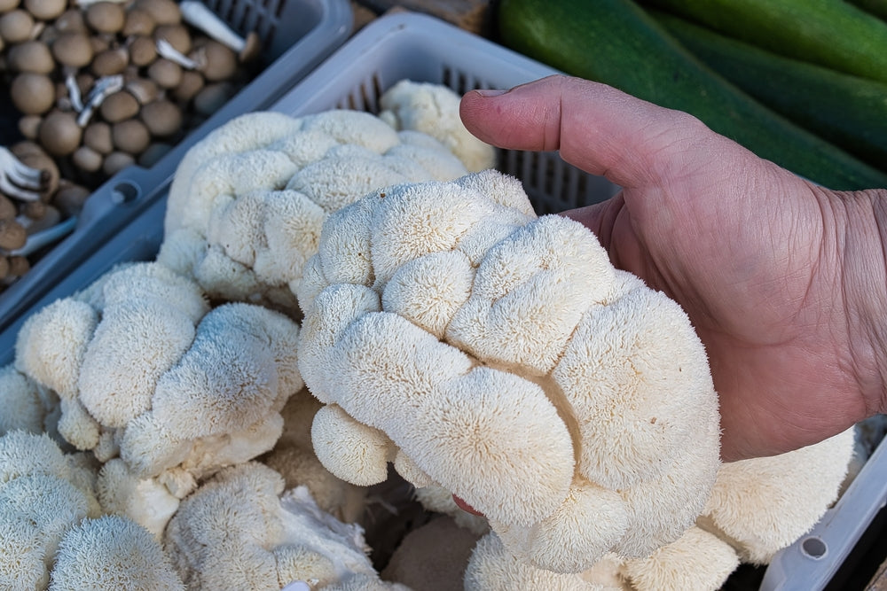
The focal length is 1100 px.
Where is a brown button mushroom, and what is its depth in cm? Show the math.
Position in the image: (38, 163)
Edge pixels: (20, 142), (58, 187)
Span in pixels = sqrt((58 - 20)**2 + (187 - 142)**2) = 59 px
Real span ~ 2.8 cm
Depth = focal length * real span / span in pixels = 1100 * 2.8 / 59 = 52.2 cm
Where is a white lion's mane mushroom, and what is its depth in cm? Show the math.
Position in the image: (507, 372)
Edge pixels: (323, 244), (702, 507)
Span in pixels = sqrt((702 - 323)**2 + (507 - 244)**2) = 461 px
Real span ~ 11.7 cm
Depth = focal length * real span / span in pixels = 1100 * 11.7 / 461 = 27.9 cm
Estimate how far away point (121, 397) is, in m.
0.339
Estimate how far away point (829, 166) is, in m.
0.451
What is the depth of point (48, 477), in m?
0.331
